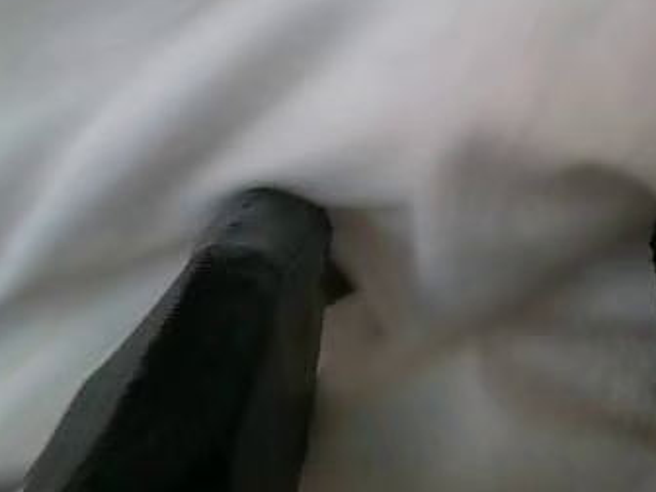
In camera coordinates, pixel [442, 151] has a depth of 8.5 centimeters.
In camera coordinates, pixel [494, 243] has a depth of 8.7 centimeters.
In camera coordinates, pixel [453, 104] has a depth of 8.6 centimeters.
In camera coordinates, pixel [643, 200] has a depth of 8.7 centimeters.
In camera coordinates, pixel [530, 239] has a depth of 8.7 centimeters.
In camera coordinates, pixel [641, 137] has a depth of 8.5 centimeters.
